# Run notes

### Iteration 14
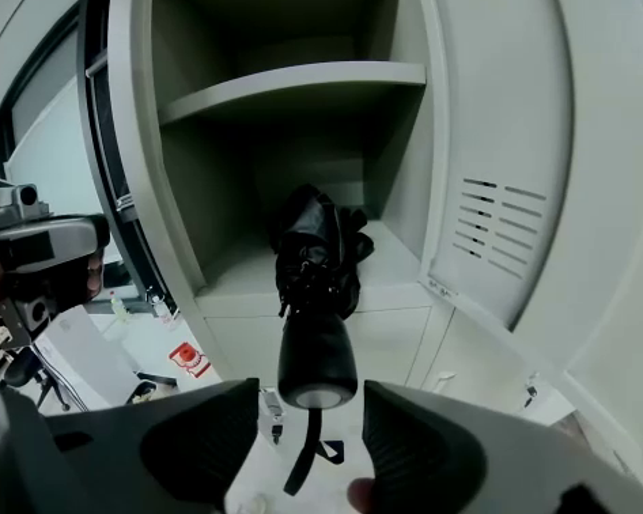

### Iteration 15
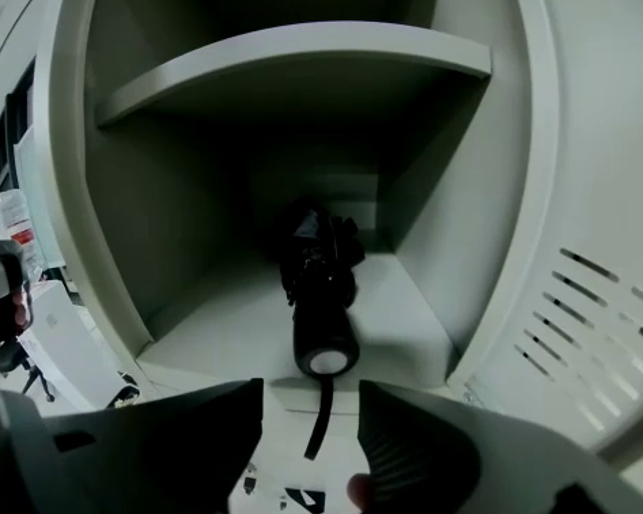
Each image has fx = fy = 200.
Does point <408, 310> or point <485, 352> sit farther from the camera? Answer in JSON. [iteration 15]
{"answer": "point <408, 310>"}
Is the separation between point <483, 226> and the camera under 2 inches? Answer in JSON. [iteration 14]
{"answer": false}
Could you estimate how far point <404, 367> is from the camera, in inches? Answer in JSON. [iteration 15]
{"answer_in": 5.0}
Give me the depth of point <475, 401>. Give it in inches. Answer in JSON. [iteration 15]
{"answer_in": 3.5}
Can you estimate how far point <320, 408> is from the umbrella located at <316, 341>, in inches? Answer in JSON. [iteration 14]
{"answer_in": 1.3}
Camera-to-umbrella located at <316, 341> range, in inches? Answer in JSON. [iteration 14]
{"answer_in": 3.6}
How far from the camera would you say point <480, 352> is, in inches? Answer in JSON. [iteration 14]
{"answer_in": 9.6}
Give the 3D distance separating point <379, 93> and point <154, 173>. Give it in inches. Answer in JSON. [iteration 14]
{"answer_in": 10.7}
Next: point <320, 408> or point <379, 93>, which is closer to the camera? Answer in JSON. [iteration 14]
{"answer": "point <320, 408>"}
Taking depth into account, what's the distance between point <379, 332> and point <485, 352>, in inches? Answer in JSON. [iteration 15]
{"answer_in": 3.3}
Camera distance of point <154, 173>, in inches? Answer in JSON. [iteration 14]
{"answer_in": 5.9}
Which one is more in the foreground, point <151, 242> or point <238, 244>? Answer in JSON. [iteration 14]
{"answer": "point <151, 242>"}
